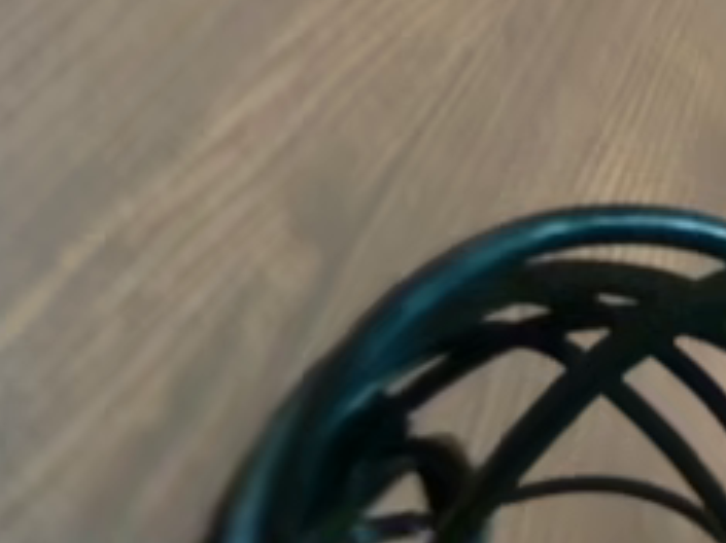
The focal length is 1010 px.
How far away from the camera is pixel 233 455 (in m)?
0.35

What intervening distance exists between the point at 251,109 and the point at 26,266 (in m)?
0.12

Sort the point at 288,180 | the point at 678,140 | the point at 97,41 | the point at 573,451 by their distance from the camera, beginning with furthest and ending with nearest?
the point at 678,140
the point at 573,451
the point at 288,180
the point at 97,41

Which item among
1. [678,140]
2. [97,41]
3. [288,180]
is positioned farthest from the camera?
[678,140]

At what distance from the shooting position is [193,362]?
358mm

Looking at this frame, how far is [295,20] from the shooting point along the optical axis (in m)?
0.46

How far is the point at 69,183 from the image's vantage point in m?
0.35

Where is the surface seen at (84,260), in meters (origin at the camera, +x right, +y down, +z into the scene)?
(-0.090, -0.003, 0.347)

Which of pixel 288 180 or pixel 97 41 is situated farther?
pixel 288 180

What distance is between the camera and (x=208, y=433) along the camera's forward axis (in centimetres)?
35.0

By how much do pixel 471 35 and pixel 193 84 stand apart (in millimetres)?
190

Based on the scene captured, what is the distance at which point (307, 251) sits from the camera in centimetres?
41.0

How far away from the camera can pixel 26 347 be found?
0.32m

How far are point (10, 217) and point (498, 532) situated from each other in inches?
8.84

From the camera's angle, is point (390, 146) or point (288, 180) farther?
point (390, 146)

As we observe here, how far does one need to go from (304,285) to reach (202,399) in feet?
0.23

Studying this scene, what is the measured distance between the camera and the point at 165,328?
0.36m

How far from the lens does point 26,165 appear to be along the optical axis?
34.8cm

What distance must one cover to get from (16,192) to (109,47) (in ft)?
0.25

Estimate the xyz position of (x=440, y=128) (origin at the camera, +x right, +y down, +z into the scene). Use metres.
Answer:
(0.039, -0.070, 0.494)

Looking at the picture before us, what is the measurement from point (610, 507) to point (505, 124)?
0.21 m

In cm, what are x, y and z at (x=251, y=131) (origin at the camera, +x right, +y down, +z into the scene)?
(-4.3, -5.6, 41.5)

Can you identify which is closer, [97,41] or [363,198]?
[97,41]
